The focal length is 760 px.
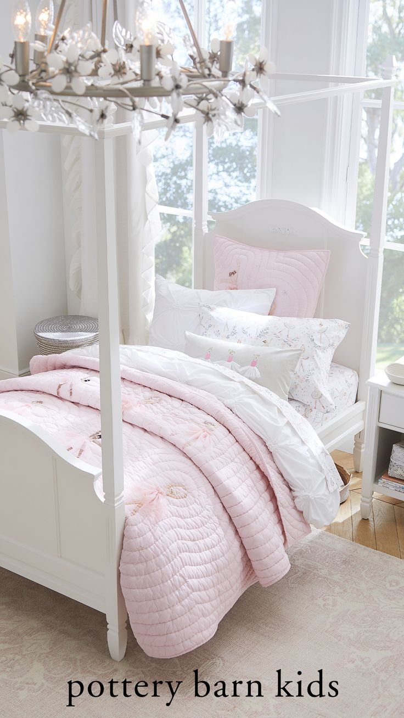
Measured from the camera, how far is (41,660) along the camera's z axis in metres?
2.21

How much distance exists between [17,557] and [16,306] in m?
1.94

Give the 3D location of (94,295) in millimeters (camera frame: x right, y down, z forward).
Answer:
(-585, -344, 4098)

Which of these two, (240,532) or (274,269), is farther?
(274,269)

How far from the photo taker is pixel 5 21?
367 centimetres

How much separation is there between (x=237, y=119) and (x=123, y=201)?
2812mm

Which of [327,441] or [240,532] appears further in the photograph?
[327,441]

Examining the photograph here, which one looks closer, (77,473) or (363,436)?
(77,473)

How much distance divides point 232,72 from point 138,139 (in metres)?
0.23

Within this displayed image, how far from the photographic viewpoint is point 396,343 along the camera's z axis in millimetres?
3373

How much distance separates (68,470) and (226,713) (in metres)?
0.79

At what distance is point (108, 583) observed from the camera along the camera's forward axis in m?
2.12

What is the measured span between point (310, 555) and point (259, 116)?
1931 millimetres

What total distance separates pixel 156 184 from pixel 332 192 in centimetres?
90

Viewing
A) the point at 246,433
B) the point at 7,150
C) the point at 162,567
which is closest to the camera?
the point at 162,567

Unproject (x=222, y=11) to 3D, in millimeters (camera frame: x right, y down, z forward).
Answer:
(94, -1633, 3555)

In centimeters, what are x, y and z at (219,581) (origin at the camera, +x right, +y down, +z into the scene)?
(5, 64, 219)

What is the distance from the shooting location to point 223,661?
2219mm

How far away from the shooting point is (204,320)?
3143 millimetres

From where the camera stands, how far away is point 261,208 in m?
3.40

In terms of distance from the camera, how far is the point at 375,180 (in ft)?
10.3

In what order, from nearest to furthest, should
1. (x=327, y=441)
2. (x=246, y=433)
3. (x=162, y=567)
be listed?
1. (x=162, y=567)
2. (x=246, y=433)
3. (x=327, y=441)

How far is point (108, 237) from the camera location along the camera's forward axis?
179 centimetres
